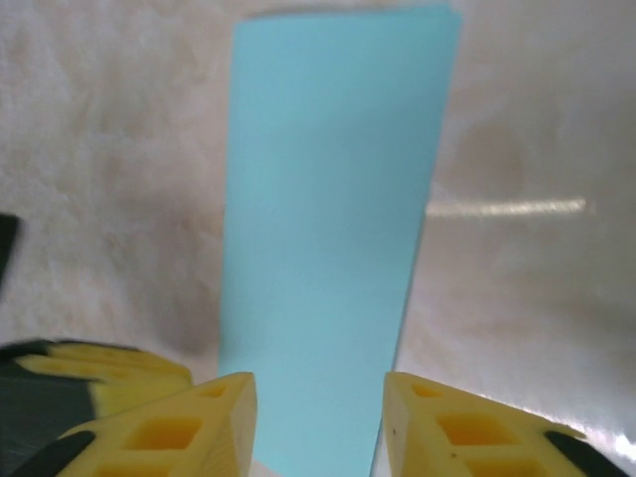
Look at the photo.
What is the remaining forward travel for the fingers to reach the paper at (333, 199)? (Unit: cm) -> 7.7
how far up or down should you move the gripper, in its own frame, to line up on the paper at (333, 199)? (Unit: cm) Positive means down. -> -2.1
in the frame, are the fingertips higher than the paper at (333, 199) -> no
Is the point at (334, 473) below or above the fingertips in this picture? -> below
